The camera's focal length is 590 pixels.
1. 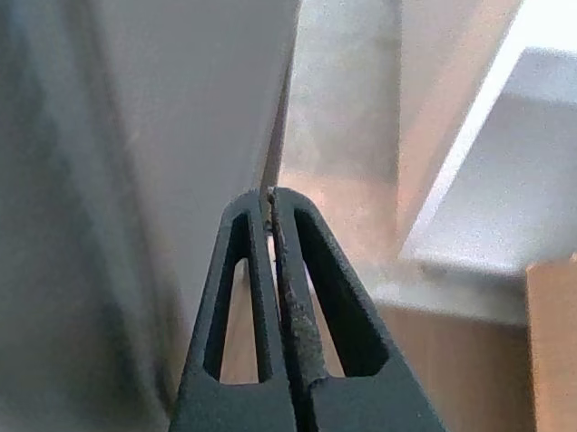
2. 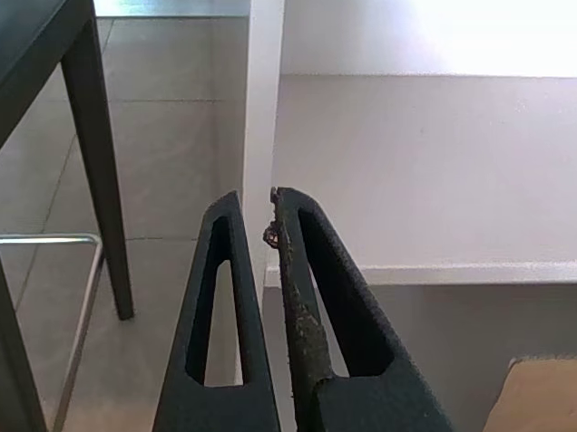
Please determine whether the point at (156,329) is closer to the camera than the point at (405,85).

no

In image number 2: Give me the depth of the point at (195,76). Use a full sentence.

From where the picture was taken, the point at (195,76) is about 176.3 centimetres away.

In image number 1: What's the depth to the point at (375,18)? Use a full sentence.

The z-distance from the camera to the point at (375,18) is 128.2 centimetres.

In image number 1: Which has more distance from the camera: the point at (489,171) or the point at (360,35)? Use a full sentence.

Comparing the point at (489,171) and the point at (360,35), the more distant object is the point at (360,35).

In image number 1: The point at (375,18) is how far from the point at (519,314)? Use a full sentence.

The direct distance between the point at (519,314) and the point at (375,18) works out to 70.4 centimetres.

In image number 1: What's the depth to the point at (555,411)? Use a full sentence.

Along the camera's viewing axis, the point at (555,411) is 63.0 centimetres out.

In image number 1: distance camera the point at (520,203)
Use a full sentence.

The distance from the camera to the point at (520,203) comes out to 84.5 centimetres.

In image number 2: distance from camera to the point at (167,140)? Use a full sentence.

The camera depth at the point at (167,140) is 145.4 centimetres.

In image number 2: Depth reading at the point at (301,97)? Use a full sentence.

The camera depth at the point at (301,97) is 64.8 centimetres.

